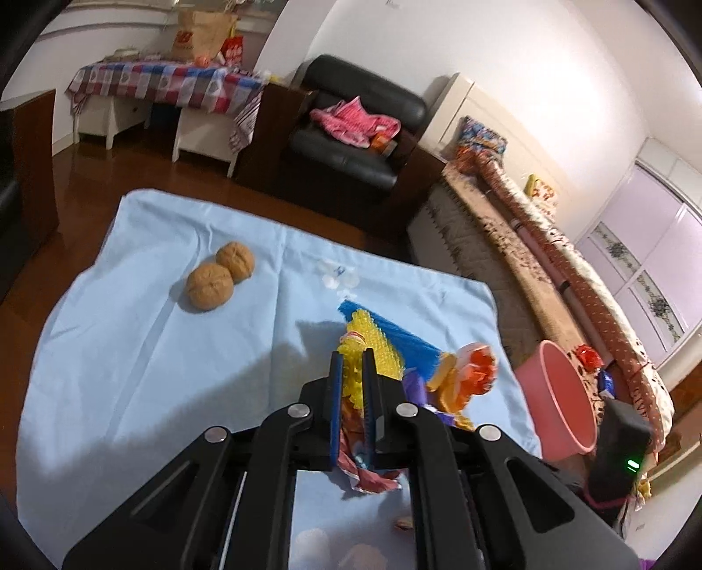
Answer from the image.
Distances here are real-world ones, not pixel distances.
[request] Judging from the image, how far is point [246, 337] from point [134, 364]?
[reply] 9.3 cm.
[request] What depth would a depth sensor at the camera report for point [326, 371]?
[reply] 21.2 cm.
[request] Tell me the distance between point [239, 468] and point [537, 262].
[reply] 106.1 cm.
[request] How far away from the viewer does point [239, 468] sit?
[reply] 6.0 cm.
